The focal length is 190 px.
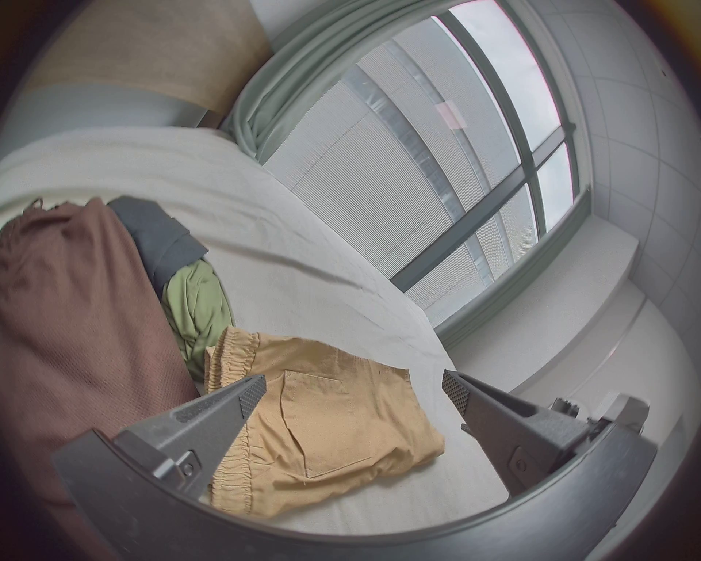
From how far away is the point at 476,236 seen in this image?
4.430 ft

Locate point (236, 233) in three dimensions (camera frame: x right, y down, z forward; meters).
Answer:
(-0.233, -0.098, 0.345)

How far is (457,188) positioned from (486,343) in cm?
156.8

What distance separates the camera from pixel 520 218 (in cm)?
133.0

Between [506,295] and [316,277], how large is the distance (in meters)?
2.036

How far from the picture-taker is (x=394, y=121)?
879mm

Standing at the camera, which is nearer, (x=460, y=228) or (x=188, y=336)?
(x=188, y=336)

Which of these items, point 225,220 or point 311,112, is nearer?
point 225,220

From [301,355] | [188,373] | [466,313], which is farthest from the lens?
[466,313]

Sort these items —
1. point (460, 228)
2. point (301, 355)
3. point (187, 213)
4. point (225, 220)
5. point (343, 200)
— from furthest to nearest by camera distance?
point (460, 228) > point (343, 200) > point (225, 220) > point (187, 213) > point (301, 355)

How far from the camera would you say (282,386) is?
18.6 centimetres

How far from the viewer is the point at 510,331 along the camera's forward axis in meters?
1.559

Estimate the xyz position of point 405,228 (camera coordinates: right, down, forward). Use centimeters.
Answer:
(39.8, -38.2, 131.0)

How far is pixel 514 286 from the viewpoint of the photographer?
5.092 feet

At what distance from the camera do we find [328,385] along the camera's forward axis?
0.828 ft

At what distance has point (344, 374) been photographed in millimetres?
294

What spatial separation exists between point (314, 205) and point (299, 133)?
16.63 inches

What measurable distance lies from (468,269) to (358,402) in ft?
5.417

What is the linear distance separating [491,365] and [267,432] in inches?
86.15

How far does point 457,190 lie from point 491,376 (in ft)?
5.797

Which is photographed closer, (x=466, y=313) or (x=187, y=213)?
(x=187, y=213)

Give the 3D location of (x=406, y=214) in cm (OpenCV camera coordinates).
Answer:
(38.8, -46.2, 124.7)

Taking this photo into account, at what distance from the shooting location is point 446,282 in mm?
1552
